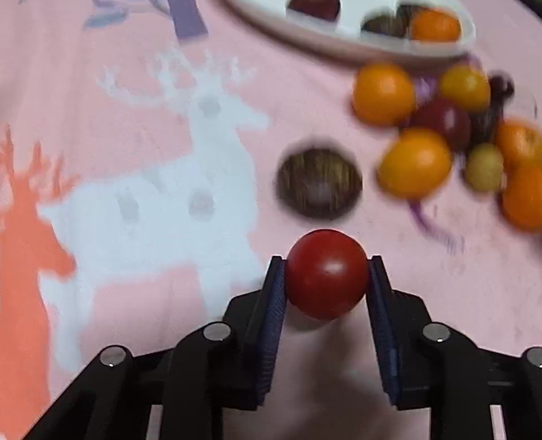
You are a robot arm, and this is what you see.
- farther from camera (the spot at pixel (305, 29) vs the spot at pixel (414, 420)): The spot at pixel (305, 29)
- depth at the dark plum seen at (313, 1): 207 millimeters
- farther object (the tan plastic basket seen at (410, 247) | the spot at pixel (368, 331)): Not in the image
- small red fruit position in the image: (327, 274)
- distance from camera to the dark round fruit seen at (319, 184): 155 millimeters
